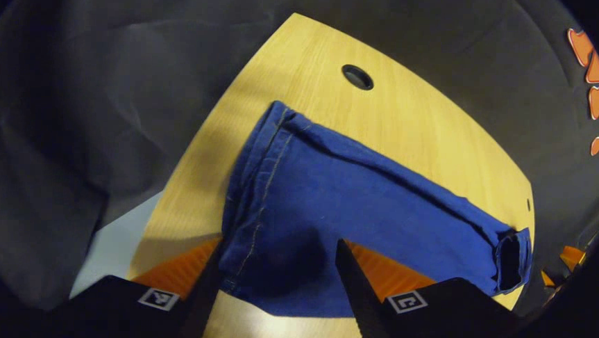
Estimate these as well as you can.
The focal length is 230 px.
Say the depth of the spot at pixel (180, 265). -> ~9.6 centimeters
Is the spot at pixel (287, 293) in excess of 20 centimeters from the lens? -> No
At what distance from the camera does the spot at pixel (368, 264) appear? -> ~11.0 centimeters
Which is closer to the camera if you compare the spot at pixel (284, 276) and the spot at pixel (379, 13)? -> The spot at pixel (284, 276)
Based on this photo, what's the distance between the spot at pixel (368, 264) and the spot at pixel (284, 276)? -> ~7.0 centimeters
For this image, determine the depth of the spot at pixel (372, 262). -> ~11.2 centimeters
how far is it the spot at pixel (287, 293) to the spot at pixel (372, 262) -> ~7.4 centimeters
